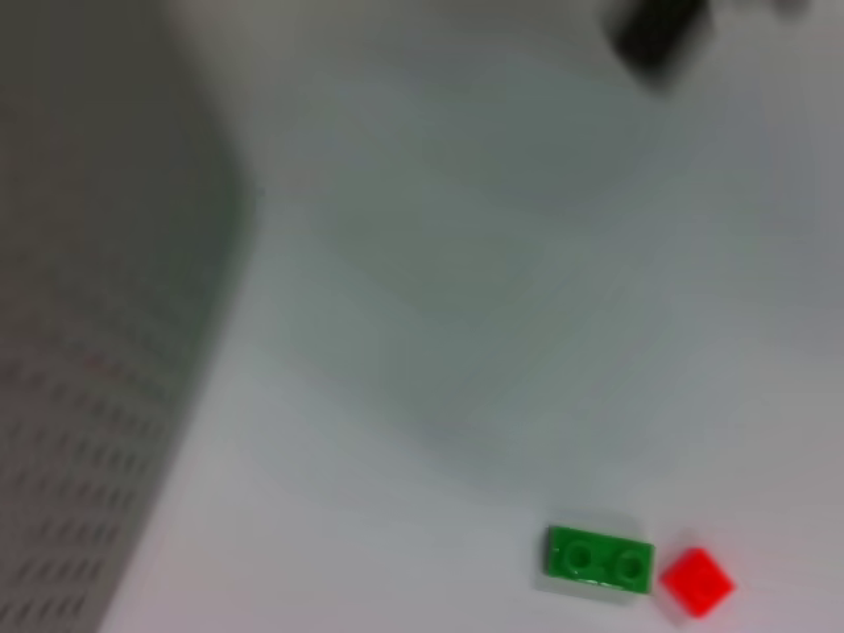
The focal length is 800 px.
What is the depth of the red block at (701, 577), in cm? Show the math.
Real span ≈ 1.6 cm
Endpoints: (678, 599), (716, 564)
Apparent span = √((716 - 678)² + (599 - 564)²) = 52 px
Depth = focal length · real span / apparent span = 800 · 1.6 / 52 = 24.6 cm
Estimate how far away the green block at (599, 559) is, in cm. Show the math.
Real span ≈ 3.1 cm
Endpoints: (547, 550), (650, 569)
Apparent span = √((650 - 547)² + (569 - 550)²) = 105 px
Depth = focal length · real span / apparent span = 800 · 3.1 / 105 = 23.6 cm
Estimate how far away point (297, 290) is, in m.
0.272
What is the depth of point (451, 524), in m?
0.258
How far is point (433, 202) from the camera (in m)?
0.277
